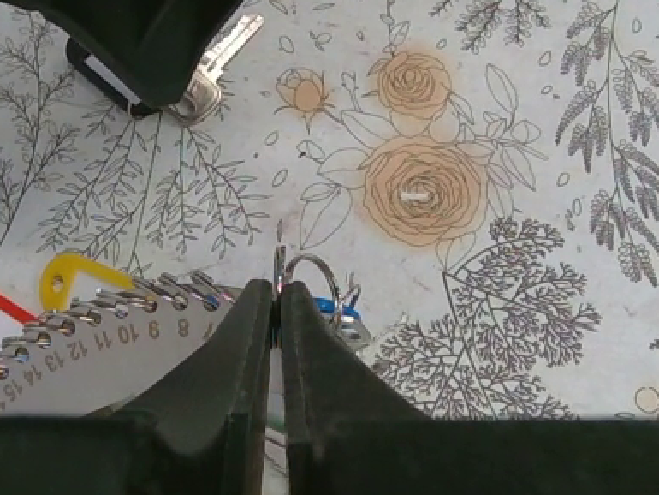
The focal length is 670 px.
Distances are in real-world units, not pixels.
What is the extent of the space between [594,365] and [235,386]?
14.5cm

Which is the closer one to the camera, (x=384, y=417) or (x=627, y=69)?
(x=384, y=417)

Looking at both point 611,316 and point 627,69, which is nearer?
point 611,316

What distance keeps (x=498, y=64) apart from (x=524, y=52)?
0.035ft

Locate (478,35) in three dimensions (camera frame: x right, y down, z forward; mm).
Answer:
(54, -77, 241)

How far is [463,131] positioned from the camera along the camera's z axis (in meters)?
0.23

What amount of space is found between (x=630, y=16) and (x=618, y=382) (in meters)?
0.13

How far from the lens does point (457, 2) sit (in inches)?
9.68

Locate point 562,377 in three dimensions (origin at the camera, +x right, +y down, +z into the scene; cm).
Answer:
(6.7, 3.8, 20.0)

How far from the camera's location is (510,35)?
0.789ft

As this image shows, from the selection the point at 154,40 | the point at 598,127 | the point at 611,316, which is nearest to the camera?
the point at 154,40

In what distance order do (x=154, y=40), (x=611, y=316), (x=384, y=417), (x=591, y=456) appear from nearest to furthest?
(x=591, y=456)
(x=384, y=417)
(x=154, y=40)
(x=611, y=316)

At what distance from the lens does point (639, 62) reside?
0.23 metres

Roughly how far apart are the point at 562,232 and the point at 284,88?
0.10 meters

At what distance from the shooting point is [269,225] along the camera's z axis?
21.7cm

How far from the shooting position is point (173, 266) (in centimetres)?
21.2

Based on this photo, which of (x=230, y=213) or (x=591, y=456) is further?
(x=230, y=213)

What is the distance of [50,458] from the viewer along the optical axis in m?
0.03

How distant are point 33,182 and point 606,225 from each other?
191mm

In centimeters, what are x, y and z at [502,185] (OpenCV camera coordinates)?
(5.6, -2.0, 22.0)

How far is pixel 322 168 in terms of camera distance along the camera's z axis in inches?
8.80

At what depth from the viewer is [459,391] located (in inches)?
7.82

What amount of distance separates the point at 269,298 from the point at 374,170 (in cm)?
10.1
